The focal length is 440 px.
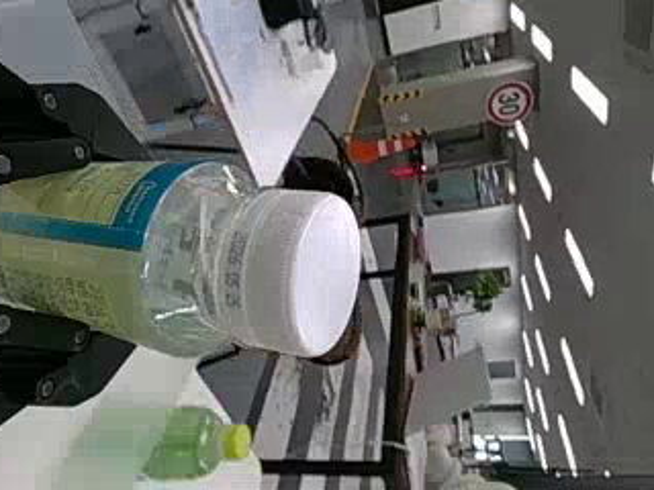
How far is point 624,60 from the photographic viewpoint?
365.9cm

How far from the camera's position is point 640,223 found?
3.80 meters

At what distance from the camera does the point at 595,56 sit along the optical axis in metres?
4.22

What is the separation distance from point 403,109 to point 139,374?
24.324ft

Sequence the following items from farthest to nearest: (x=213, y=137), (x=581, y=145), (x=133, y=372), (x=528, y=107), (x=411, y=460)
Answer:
1. (x=581, y=145)
2. (x=528, y=107)
3. (x=213, y=137)
4. (x=411, y=460)
5. (x=133, y=372)

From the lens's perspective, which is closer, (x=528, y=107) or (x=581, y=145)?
(x=528, y=107)

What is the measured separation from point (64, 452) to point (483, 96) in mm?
7610

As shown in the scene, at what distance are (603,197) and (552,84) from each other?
2.06 meters

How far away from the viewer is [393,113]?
290.33 inches

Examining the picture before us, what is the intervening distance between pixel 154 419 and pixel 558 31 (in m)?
6.25

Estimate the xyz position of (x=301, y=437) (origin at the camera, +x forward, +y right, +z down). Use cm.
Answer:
(274.1, -15.7, 119.8)

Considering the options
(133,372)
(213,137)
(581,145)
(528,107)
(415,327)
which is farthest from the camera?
(581,145)

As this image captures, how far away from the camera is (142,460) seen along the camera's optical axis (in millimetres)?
362

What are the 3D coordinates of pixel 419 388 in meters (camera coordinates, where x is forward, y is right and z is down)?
(1.331, 0.281, 0.436)

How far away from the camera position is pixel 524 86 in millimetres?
4206

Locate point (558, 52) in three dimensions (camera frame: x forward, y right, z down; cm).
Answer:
(529.8, 284.0, -237.1)

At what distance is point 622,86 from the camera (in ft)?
12.34

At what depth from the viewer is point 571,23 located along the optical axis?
4.75 m

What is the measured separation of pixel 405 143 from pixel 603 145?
197.6cm

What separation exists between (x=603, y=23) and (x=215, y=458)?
4.97 m

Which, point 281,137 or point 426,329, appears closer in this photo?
point 281,137

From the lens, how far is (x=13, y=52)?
1.156 ft
